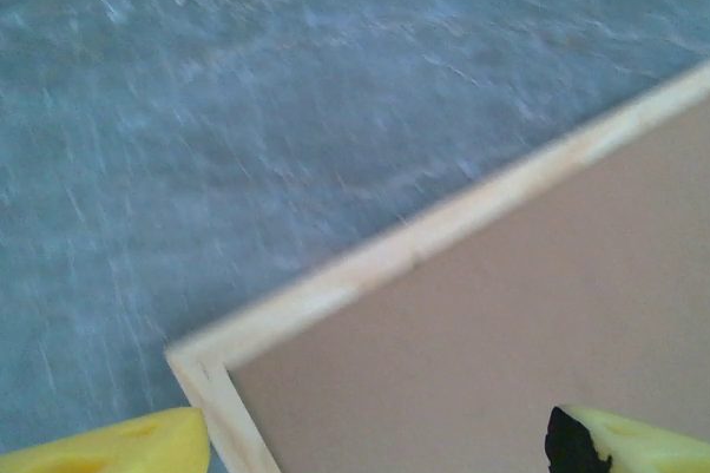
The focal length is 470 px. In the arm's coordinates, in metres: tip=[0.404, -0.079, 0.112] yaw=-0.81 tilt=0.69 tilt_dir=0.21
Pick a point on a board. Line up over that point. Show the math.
Board: at (375, 399)
Spot straight below the gripper: (282, 375)
Offset right in the picture ≈ 0.040 m
Offset up in the picture ≈ -0.012 m
Picture right, in the arm's axes = (cos(yaw), sin(yaw)) = (cos(-0.81), sin(-0.81)) = (0.689, -0.724)
Picture up, in the arm's axes = (-sin(yaw), cos(yaw)) = (0.724, 0.689)
Move = offset right × picture right + offset up × picture up = 0.040 × (0.689, -0.724) + (-0.012) × (0.724, 0.689) = (0.019, -0.037) m
Goal = tip + move = (0.404, -0.079) + (0.019, -0.037) = (0.423, -0.116) m
Length of the move = √(0.019² + (-0.037)²) = 0.042 m
Already lined up (within 0.02 m)? 0.042 ≥ 0.02, so no
